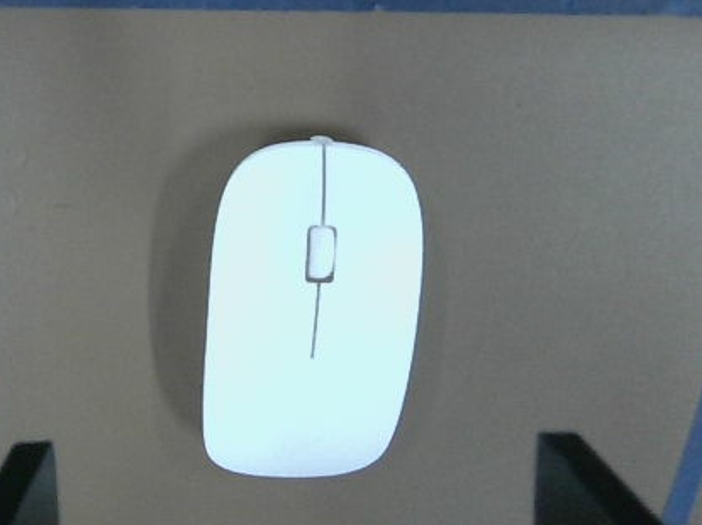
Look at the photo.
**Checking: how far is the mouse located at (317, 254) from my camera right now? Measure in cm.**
20.7

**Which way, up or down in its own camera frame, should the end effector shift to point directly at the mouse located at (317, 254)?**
up

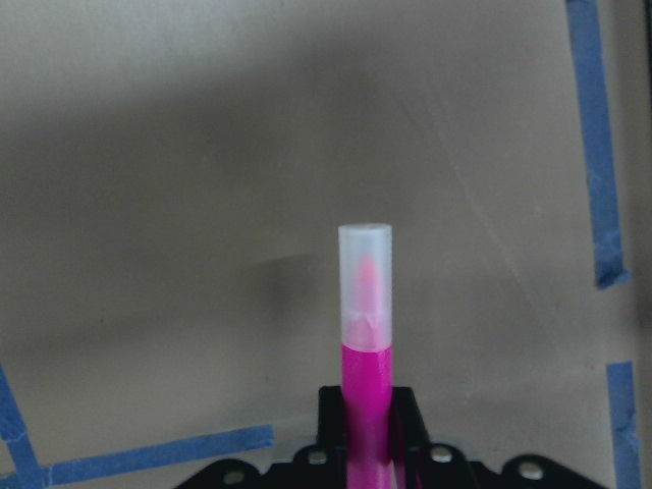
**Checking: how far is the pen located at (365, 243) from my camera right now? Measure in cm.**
13.7

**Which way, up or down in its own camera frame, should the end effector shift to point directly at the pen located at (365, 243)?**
up

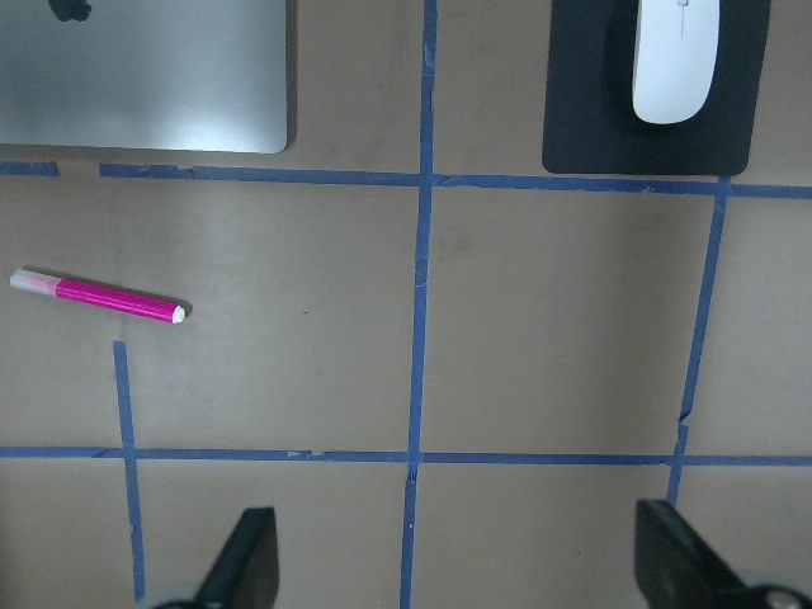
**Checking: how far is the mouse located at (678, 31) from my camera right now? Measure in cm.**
41.9

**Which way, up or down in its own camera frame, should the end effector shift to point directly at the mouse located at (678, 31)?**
up

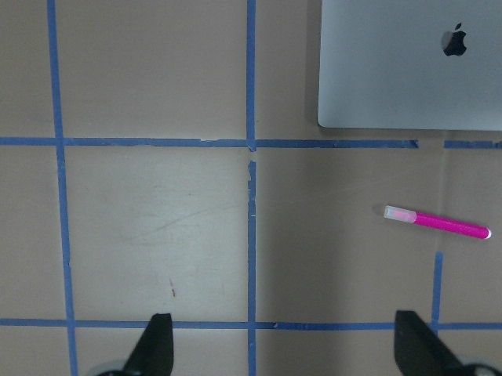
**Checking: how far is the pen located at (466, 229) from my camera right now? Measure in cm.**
47.9

